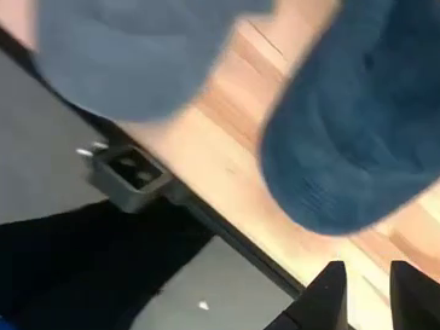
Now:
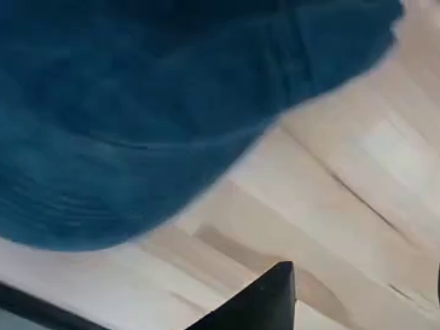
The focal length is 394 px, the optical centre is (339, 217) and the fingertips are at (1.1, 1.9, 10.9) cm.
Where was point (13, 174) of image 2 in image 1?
[315, 185]
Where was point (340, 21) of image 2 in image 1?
out of view
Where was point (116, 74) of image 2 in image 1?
[381, 133]
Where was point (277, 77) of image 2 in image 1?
out of view
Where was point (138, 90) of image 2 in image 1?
[388, 143]
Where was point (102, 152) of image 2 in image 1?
[363, 176]
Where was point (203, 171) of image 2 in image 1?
[408, 194]
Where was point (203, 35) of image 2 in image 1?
[429, 115]
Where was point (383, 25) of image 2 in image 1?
out of view
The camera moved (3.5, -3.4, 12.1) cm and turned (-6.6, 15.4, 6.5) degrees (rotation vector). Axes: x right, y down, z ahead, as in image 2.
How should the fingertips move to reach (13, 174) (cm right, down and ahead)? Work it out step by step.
Match in image 1: (315, 185)
Lens distortion: small
Without the rotation = (315, 185) rotated by (6.6, -15.4, -6.5) degrees = (196, 145)
Shift in x = 196 - 13 = 183 px
Pixels from centre = 196 - 339 = -143 px
Depth = (focal length × move right - pixels from centre × move ahead) / shift = (394 × 3.5 - (-143) × 12.1) / 183 = (1379 - (-1730.3)) / 183 = 3109.3 / 183 = 17.0 cm
Right of the camera ≈ -14.3 cm
Down from the camera ≈ -1.9 cm
From the fingertips = (right, down, depth) - fingertips = (-14.3, -1.9, 17.0) - (1.1, 1.9, 10.9) = (-15.4, -3.8, 6.1) cm
Is that point where the fingertips would close? no
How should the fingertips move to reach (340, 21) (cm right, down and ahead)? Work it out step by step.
Match in image 1: out of view, so can't triangulate
Depth ≈ 17.5 cm
Right of the camera = (x - centre x) × depth / focal length = (340 - 339) × 17.5 / 394 = 0.0 cm
Down from the camera = (y - centre y) × depth / focal length = (21 - 217) × 17.5 / 394 = -8.7 cm
From the fingertips = (right, down, depth) - fingertips = (0.0, -8.7, 17.5) - (1.1, 1.9, 10.9) = (-1.1, -10.6, 6.6) cm
Is that point where the fingertips would close? no
